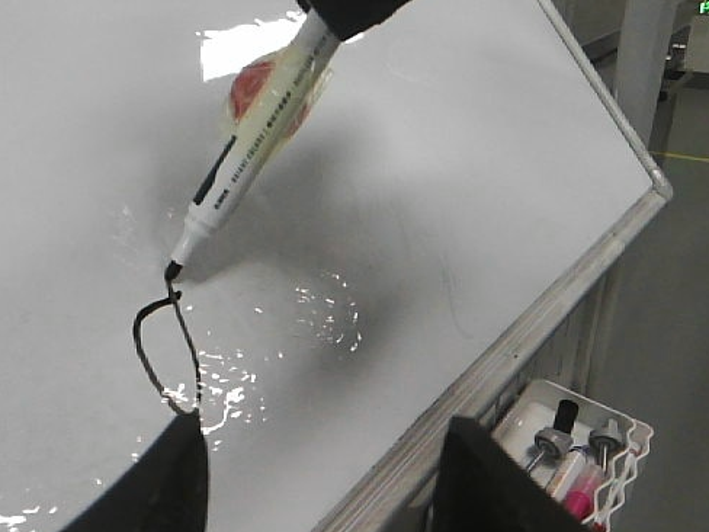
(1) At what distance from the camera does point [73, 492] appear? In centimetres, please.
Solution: Its depth is about 21.2 cm.
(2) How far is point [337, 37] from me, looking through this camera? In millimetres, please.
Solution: It's about 238 mm away.
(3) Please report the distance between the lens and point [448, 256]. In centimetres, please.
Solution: Somewhere near 39.4 cm.
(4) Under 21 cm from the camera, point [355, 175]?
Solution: no
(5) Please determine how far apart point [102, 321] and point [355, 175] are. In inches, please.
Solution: About 6.6 in.
